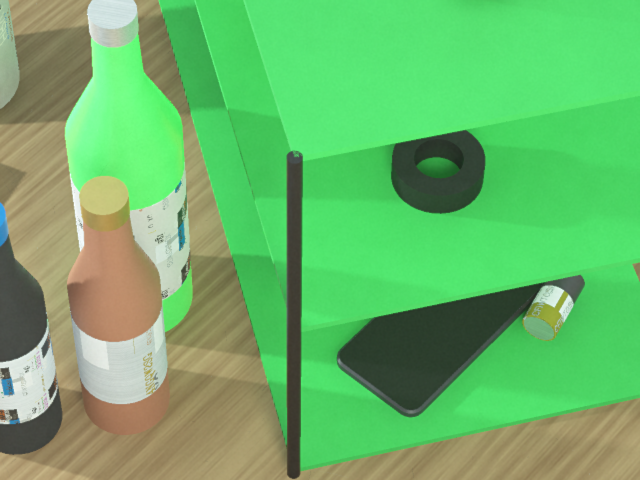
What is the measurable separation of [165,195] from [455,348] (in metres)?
0.243

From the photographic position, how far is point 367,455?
1.482m

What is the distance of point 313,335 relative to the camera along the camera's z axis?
1.536 metres

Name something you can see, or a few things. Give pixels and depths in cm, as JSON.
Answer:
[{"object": "bottle", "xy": [134, 149], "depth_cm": 138.1}]

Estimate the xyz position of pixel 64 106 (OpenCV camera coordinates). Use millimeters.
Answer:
(-195, -102, 1664)

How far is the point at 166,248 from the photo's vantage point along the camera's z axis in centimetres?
146.8

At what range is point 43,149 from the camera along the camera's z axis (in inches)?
64.54

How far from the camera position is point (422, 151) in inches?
55.35

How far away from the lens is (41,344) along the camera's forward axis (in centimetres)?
140.2

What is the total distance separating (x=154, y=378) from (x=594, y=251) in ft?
1.008

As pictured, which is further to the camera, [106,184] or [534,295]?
[534,295]

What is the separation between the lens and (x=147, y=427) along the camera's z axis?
4.898 ft

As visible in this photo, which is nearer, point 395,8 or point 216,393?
point 395,8

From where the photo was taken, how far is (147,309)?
1388 mm

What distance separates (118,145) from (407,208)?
0.188 meters

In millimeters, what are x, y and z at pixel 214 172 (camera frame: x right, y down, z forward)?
(-79, -50, 1622)

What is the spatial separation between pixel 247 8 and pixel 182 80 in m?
0.416
